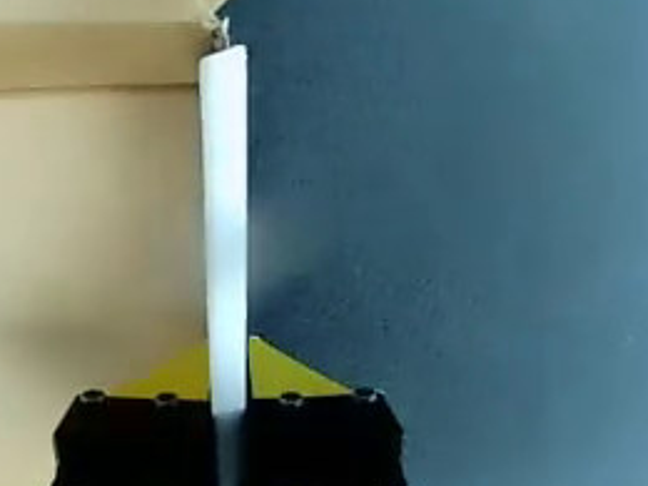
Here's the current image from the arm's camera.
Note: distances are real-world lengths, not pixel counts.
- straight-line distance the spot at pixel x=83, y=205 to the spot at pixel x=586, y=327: 0.150 m.
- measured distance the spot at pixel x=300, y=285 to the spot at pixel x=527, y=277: 0.066 m.
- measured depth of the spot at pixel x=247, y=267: 0.123 m.
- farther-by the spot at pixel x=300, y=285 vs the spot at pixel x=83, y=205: 0.023 m.
